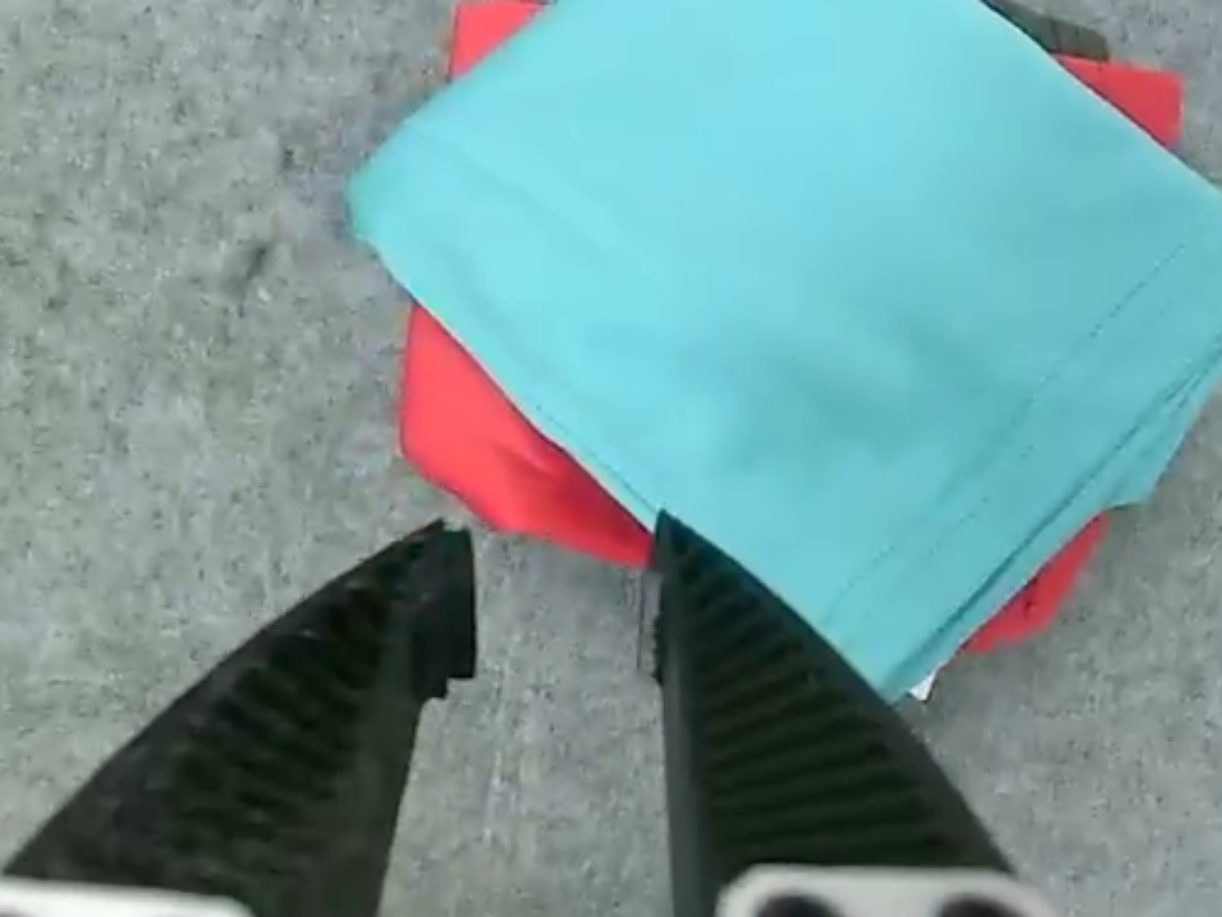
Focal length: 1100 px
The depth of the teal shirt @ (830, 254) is 9.4in.
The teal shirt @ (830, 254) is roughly 6.6in across.
